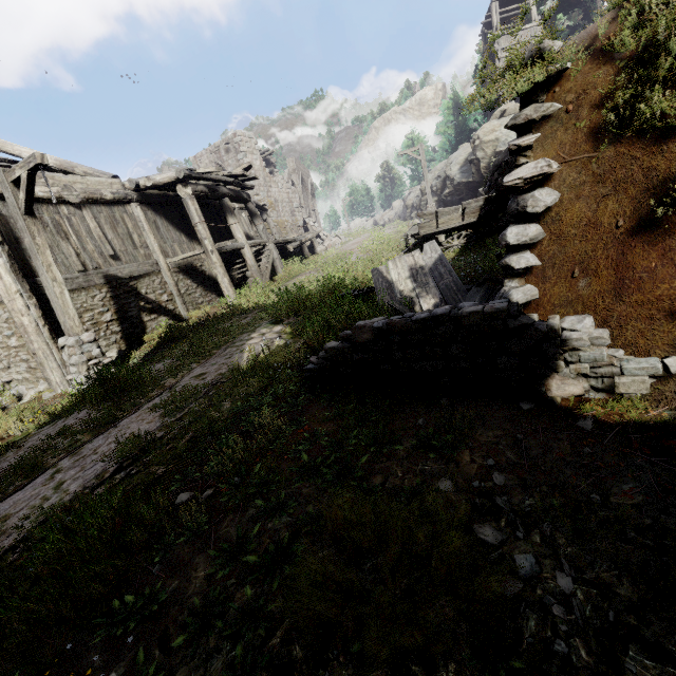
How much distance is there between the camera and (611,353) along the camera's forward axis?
2.89 meters

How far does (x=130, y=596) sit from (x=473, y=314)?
138 inches

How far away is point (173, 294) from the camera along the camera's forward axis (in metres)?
12.7

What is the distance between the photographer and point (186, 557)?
2.62m

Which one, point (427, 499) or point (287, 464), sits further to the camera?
point (287, 464)

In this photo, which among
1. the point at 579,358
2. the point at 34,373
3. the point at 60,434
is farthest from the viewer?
the point at 34,373

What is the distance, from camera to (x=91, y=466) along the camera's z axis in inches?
161

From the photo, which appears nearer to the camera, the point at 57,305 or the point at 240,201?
the point at 57,305

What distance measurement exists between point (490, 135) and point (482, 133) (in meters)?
0.60

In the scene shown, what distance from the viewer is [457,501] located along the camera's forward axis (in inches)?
95.3

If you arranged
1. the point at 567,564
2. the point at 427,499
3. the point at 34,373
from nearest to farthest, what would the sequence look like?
the point at 567,564 < the point at 427,499 < the point at 34,373

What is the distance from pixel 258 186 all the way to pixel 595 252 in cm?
2878

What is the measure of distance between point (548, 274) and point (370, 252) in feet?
37.3

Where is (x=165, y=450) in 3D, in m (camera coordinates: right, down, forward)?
(-2.07, 1.35, 4.04)

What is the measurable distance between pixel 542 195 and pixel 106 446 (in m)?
5.84

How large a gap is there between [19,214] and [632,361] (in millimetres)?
10330

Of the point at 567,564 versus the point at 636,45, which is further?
the point at 636,45

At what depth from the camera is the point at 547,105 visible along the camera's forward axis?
2.92 m

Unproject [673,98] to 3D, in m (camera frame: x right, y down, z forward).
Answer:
(2.51, -1.79, 2.53)

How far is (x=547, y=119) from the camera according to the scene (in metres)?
3.01

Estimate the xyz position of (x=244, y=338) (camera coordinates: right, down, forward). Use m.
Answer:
(-2.14, 0.01, 7.72)

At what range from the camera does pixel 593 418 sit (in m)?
2.79

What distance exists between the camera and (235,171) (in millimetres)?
13602
